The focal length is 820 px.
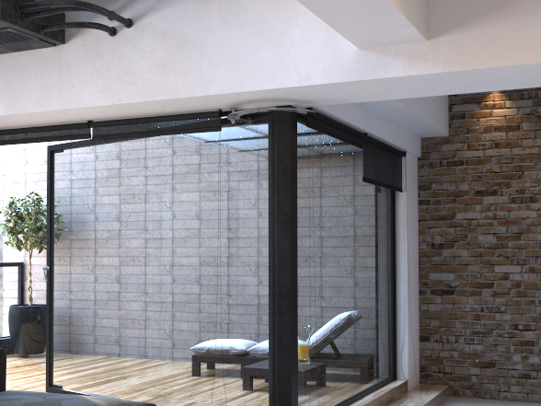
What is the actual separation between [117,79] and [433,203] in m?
3.83

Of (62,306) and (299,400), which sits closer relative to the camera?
(299,400)

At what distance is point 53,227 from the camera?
6669 mm

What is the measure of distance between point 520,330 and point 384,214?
164 centimetres

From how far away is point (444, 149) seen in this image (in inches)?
308

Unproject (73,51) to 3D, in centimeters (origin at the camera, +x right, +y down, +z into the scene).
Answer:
(-126, -97, 515)

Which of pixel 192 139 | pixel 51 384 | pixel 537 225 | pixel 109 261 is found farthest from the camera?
pixel 537 225

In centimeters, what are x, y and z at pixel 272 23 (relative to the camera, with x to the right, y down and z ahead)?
(1, -101, 462)

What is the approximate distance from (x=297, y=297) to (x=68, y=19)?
229 cm

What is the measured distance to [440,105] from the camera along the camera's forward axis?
24.5 feet

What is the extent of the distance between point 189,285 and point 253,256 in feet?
2.03

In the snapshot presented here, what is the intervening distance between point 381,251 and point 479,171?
4.33ft

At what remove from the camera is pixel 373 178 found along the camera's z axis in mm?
6576

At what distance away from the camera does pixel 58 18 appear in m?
5.12

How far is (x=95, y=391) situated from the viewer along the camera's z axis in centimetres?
623

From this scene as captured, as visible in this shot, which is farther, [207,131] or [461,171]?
[461,171]

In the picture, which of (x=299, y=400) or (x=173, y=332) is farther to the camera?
(x=173, y=332)

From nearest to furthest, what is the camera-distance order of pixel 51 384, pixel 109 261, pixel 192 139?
pixel 192 139
pixel 109 261
pixel 51 384

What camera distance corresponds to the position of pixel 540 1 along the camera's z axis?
4081mm

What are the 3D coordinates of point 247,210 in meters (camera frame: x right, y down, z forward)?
(-0.15, 0.05, 5.32)

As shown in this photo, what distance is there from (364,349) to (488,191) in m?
2.06

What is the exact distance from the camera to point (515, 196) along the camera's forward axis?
754 centimetres

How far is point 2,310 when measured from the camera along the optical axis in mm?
9345
